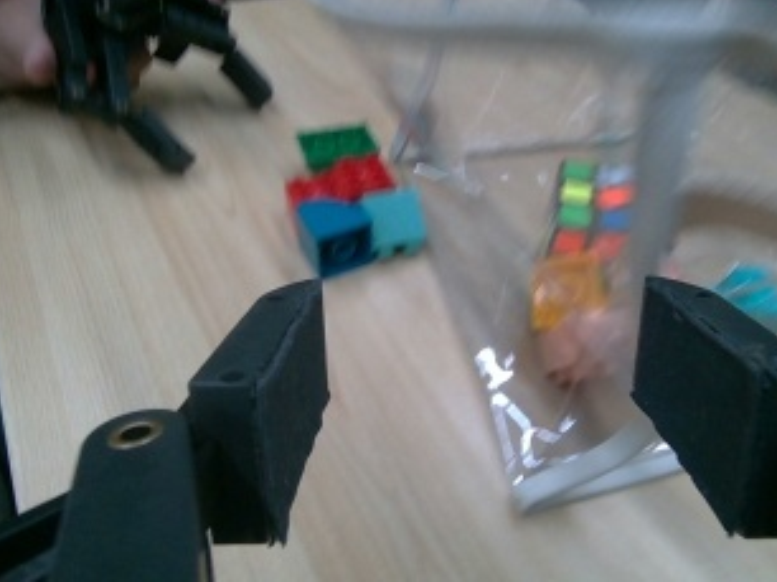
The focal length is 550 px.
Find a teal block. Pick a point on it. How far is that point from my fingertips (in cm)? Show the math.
Where the fingertips would meet: at (479, 309), depth ≈ 11.2 cm
Teal block: at (394, 207), depth ≈ 30.1 cm
Ahead = object depth - fingertip depth = 30.1 - 11.2 = 18.9 cm
Right of the fingertips ≈ -3.1 cm
Down from the fingertips ≈ -4.4 cm
Total distance = √(ahead² + right² + down²) = √(18.9² + (-3.1)² + (-4.4)²) = 19.7 cm
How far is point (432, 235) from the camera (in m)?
0.328
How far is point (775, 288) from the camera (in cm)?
27.5
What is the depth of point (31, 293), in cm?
27.1
